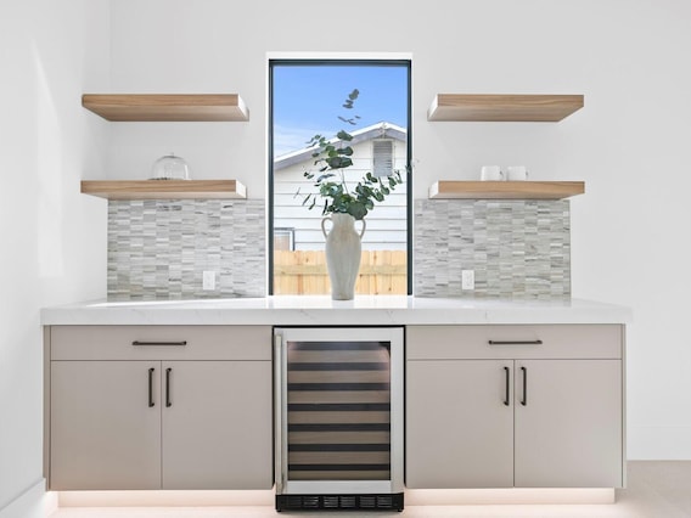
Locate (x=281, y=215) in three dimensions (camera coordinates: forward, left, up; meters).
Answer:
(3.27, 0.35, 0.24)

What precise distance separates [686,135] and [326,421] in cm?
234

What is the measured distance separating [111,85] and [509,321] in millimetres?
2320

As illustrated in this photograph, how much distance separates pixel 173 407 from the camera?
7.95 ft

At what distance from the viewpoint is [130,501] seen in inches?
101

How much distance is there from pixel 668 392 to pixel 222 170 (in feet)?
8.47

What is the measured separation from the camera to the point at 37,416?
2401mm

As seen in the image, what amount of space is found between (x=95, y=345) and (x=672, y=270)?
2785 millimetres

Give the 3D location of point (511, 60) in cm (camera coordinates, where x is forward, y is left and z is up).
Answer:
(307, -86, 103)

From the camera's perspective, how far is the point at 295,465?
95.9 inches

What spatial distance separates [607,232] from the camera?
3060 mm

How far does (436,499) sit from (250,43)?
240cm

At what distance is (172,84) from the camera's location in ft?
10.2

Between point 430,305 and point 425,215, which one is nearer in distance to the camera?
point 430,305

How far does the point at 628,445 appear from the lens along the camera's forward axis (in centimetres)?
306

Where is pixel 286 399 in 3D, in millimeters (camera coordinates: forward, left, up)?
(2418, 238, -568)

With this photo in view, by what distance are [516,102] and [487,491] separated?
5.78 feet

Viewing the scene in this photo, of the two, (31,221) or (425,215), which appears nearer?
(31,221)

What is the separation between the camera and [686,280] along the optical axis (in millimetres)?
3056

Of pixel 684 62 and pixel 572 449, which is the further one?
pixel 684 62

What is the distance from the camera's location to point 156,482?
2.43 meters
